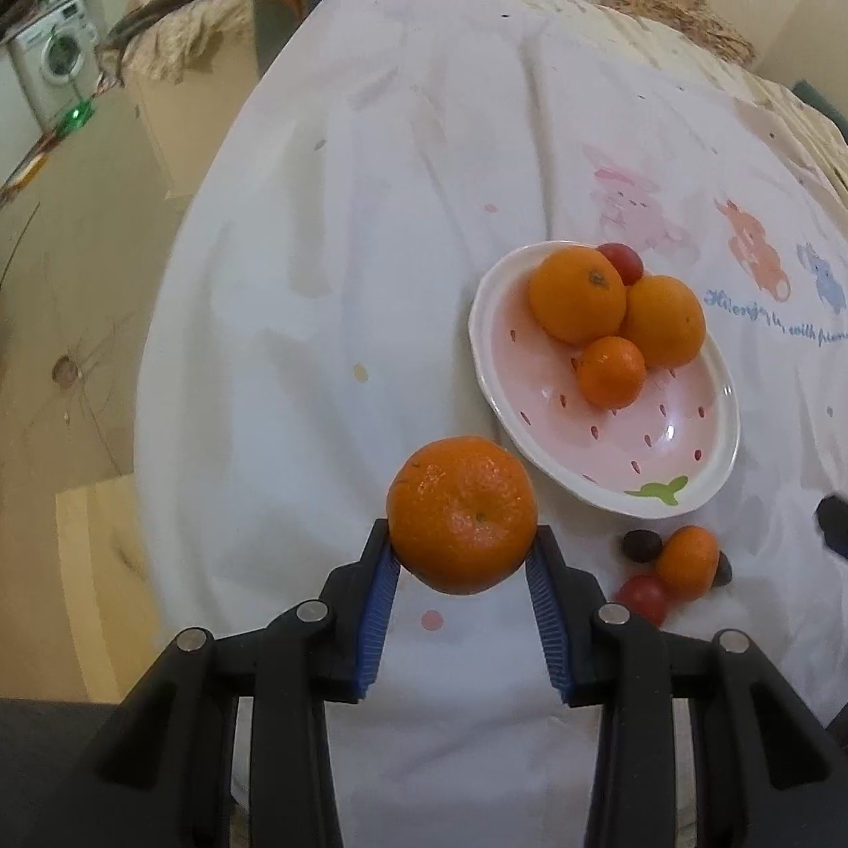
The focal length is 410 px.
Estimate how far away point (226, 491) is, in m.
0.17
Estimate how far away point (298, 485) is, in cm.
17.8
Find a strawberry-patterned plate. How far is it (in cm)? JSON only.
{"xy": [694, 494], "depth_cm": 21.3}
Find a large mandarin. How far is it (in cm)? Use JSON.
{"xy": [463, 514], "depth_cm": 10.0}
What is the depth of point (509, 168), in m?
0.30
